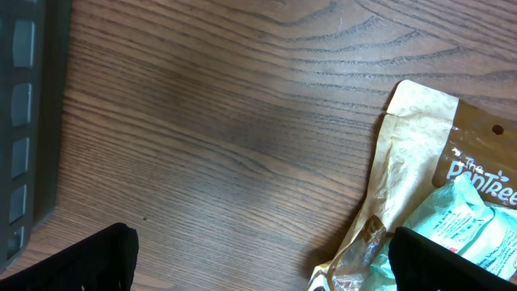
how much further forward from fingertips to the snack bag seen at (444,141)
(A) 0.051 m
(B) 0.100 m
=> (B) 0.100 m
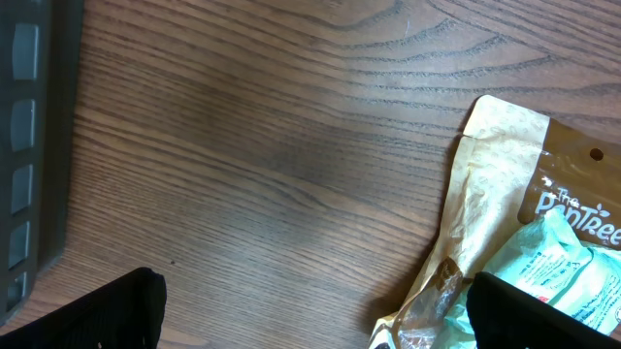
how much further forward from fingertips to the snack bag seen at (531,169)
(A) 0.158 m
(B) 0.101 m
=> (B) 0.101 m
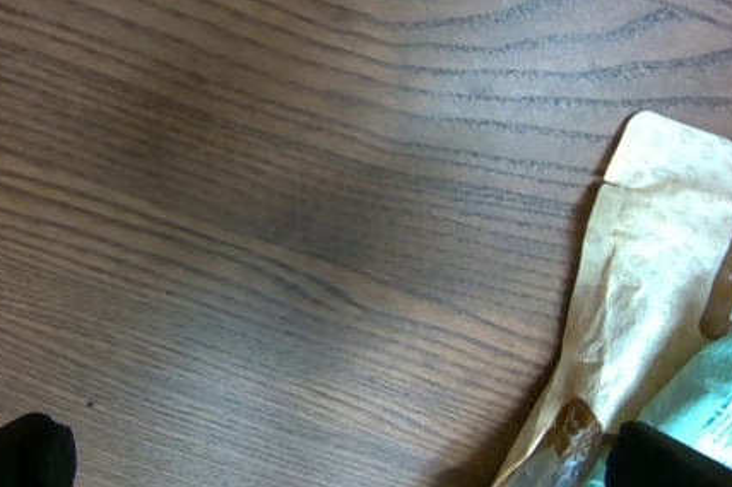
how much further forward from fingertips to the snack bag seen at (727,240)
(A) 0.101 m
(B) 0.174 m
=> (A) 0.101 m
